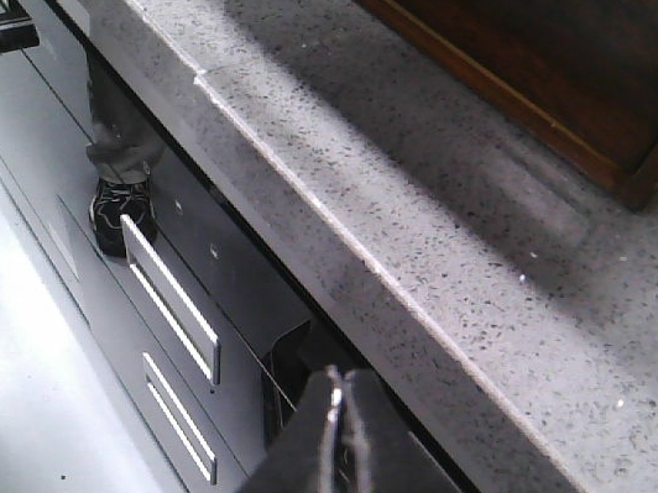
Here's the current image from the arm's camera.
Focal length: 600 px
how far the point at x=47, y=476 from the point at x=485, y=266
Answer in inches. Digits only. 35.8
Which one's further back, the point at x=637, y=53 or the point at x=150, y=271? point at x=150, y=271
how far behind the point at x=458, y=428, depth-wise, is the point at x=322, y=41 in inches? Digits only. 4.3
i need the depth for the point at x=476, y=246
Answer in inches. Digits only. 9.5
What's the z-distance of the point at x=485, y=266 from the camera in inches? Digits only. 9.2
